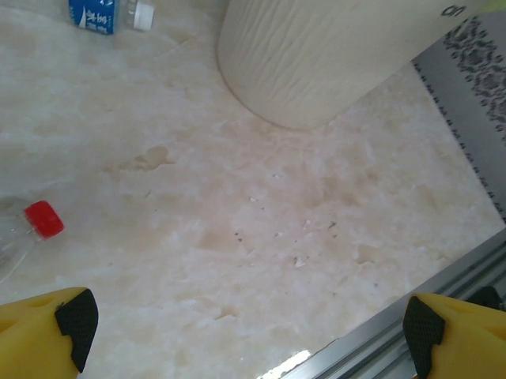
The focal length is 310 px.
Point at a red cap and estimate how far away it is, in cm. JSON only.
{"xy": [43, 220], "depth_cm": 25.8}
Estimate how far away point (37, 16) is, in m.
0.366
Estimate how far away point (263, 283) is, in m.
0.360
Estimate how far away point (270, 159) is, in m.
0.425
